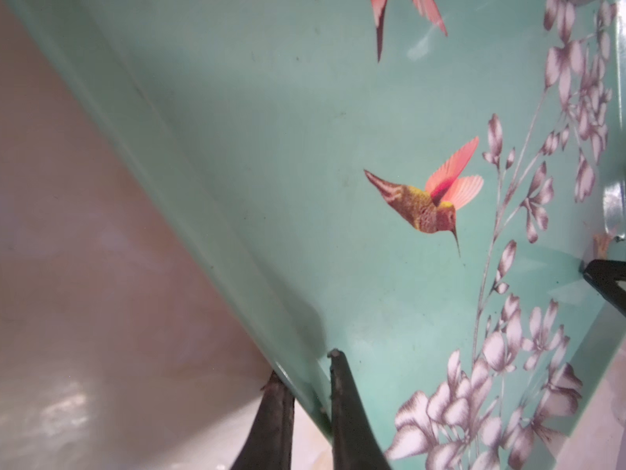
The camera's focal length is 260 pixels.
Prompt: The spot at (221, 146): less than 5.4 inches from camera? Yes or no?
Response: Yes

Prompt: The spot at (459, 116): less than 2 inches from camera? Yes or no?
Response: No

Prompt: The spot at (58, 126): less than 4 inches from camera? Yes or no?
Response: Yes

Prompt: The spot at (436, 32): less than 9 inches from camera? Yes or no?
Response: Yes

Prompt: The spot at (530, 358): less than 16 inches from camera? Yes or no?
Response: Yes

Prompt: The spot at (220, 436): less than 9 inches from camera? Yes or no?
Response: Yes

